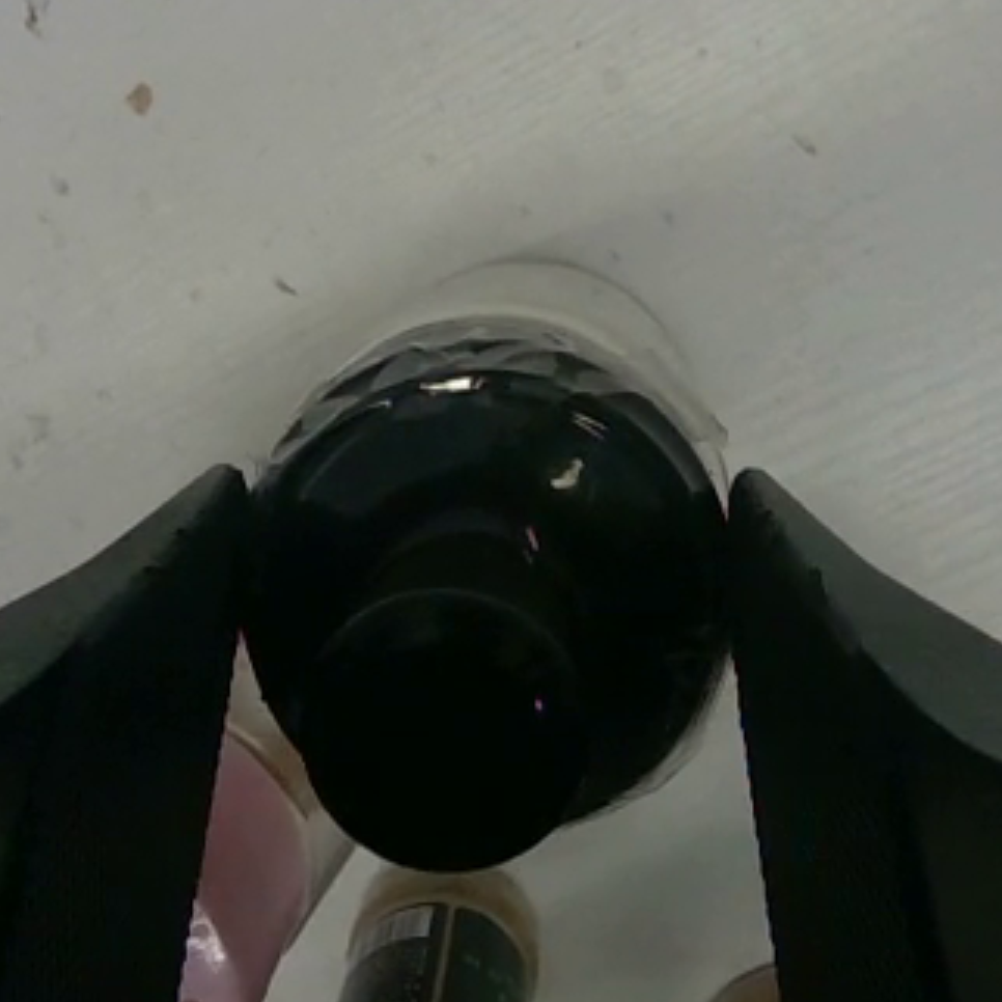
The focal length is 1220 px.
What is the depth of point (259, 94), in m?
0.238
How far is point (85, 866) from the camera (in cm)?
8.9
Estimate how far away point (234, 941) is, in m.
0.154
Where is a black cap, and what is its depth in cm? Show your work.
Location: (443, 695)
Endpoints: (422, 540), (454, 869)
Apparent size = √((454 − 422)² + (869 − 540)²) = 331 px
Real size ≈ 3.1 cm
Distance = focal length × real size / apparent size = 1220 × 3.1 / 331 = 11.4 cm
